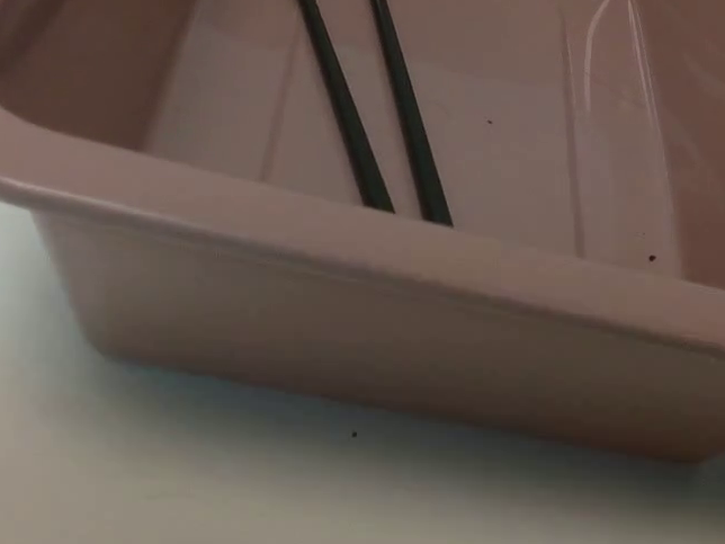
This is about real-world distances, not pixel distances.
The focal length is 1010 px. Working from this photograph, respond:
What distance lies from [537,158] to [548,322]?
0.17m

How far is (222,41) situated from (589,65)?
13.8 cm

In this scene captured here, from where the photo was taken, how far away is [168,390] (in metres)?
0.25

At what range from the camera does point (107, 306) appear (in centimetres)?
21.8

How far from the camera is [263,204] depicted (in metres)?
0.17

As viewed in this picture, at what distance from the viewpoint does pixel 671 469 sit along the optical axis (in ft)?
0.87

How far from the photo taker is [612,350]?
0.662 ft

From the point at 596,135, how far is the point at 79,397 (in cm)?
19.9

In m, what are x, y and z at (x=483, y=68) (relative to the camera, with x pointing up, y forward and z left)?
(0.073, 0.360, -0.043)

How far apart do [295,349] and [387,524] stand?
0.05m

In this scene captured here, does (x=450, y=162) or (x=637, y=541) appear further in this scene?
(x=450, y=162)

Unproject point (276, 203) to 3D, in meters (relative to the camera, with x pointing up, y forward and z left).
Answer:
(0.011, 0.166, 0.014)

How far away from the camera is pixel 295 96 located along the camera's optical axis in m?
0.33

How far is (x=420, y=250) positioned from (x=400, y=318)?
3.7 centimetres

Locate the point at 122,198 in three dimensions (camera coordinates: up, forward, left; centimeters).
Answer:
(1.1, 15.9, 3.7)

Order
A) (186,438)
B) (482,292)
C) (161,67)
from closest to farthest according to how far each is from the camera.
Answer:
(482,292), (186,438), (161,67)

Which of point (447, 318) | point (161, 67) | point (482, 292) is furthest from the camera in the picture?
point (161, 67)

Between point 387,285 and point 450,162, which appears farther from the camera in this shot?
point 450,162

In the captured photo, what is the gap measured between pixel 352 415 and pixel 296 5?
0.17 meters

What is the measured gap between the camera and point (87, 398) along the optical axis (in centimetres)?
24.0

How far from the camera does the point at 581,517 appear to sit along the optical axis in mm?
250

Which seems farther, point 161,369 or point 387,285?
point 161,369

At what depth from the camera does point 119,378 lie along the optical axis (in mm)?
245
